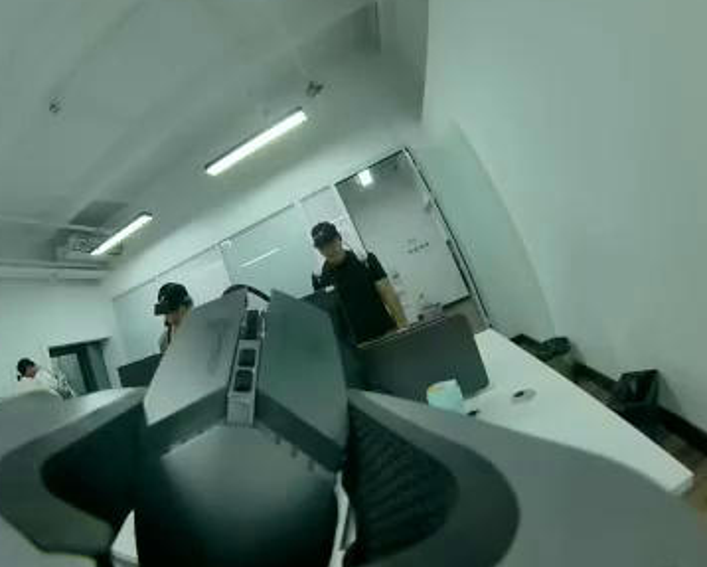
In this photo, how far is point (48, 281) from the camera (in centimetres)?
307.9

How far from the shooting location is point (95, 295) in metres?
3.88

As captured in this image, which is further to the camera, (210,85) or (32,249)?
(32,249)

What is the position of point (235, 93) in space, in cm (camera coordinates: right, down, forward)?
(-120.3, -214.5, 276.2)

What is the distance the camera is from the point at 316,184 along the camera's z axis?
10.971 feet

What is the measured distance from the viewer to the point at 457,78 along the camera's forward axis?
1.84m

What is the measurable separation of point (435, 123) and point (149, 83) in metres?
2.78

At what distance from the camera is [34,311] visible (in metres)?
2.79

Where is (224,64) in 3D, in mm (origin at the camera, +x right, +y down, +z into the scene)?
(-1139, -2175, 2276)

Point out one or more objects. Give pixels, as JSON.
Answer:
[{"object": "dark mouse", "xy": [232, 510]}]

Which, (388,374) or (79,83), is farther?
(79,83)

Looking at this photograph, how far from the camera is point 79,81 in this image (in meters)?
1.46

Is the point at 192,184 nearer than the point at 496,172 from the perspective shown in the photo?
No

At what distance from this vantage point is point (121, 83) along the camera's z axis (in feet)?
5.83

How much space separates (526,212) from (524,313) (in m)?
1.08

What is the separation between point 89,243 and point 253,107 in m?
3.17

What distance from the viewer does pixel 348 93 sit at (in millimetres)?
3214

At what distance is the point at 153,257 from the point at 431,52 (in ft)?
14.01
